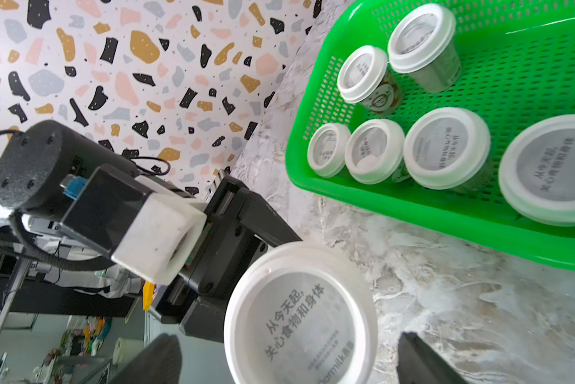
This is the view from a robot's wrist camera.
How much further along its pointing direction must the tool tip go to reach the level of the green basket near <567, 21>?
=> 24.7 cm
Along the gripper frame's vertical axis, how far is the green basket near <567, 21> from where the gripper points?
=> 10.7 cm up
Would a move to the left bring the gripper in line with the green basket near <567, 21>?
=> nope
